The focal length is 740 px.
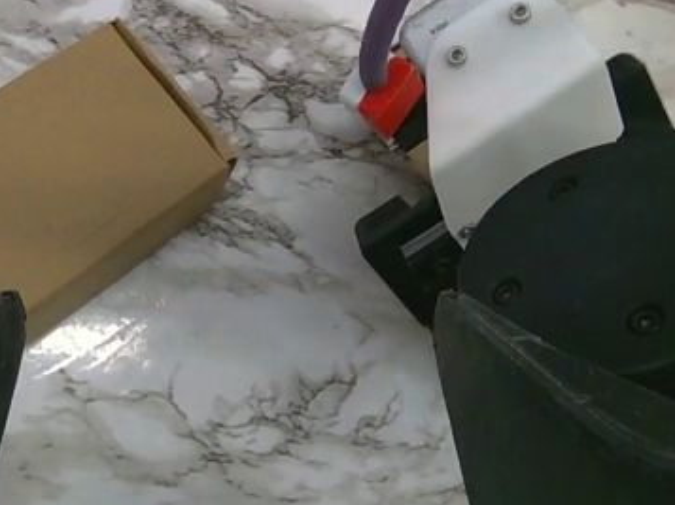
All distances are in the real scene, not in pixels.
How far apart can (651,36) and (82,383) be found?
41.4 centimetres

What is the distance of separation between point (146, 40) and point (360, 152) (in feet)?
0.438

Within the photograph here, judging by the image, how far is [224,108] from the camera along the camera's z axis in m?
0.399

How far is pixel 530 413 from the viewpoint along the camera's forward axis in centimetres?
10.4

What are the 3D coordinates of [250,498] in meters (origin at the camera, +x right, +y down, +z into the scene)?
(-0.043, 0.119, 0.362)

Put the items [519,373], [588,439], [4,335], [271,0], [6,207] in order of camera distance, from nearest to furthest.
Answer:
[588,439] → [519,373] → [4,335] → [6,207] → [271,0]

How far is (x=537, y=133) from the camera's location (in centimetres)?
21.1

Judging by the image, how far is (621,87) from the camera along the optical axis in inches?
9.79

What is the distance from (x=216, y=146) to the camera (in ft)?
1.108

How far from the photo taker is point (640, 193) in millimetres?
163

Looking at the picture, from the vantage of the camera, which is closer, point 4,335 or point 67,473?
point 4,335

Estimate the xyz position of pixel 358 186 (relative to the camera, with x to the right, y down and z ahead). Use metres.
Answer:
(0.011, -0.037, 0.413)

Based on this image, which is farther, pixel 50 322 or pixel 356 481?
pixel 356 481

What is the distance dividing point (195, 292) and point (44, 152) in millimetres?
105

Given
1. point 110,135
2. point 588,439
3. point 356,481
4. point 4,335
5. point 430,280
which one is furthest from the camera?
point 356,481

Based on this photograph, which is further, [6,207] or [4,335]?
[6,207]

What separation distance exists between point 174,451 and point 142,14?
0.765 feet

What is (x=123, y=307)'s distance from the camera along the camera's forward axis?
1.184 ft

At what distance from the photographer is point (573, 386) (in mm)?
99

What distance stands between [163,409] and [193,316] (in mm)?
48

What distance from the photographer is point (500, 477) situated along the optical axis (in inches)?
4.63

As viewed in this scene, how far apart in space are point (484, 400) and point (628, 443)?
4.5cm

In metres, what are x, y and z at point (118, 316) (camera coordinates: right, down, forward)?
(-0.109, 0.032, 0.359)
